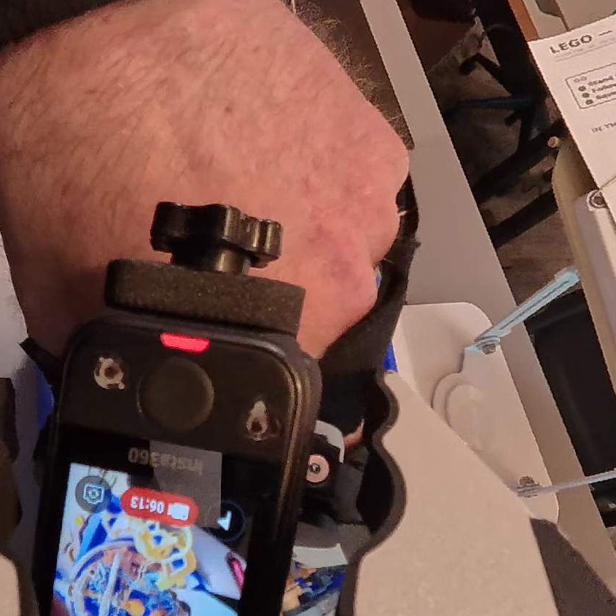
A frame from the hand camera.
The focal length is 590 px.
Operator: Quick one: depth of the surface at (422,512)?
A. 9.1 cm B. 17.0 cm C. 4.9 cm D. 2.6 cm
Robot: A
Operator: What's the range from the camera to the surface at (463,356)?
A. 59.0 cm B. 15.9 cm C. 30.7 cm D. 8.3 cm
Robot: A
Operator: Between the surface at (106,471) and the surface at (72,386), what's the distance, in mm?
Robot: 15 mm
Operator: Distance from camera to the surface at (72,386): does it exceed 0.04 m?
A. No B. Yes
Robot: B
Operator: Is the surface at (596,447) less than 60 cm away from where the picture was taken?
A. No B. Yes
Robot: A
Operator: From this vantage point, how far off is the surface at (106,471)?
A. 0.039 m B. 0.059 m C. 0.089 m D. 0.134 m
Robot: C
